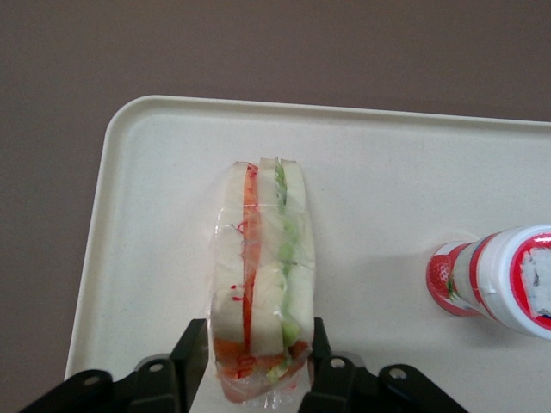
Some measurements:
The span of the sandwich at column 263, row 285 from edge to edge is 0.043 meters.
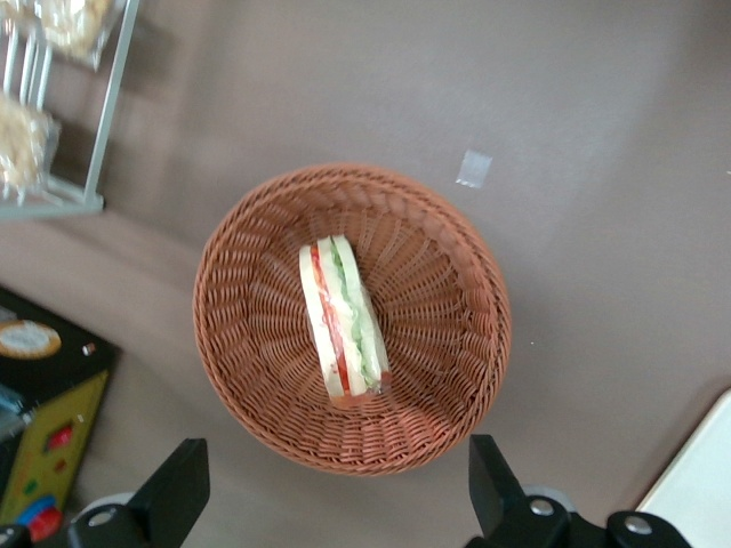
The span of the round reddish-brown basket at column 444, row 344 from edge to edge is 0.293 meters.
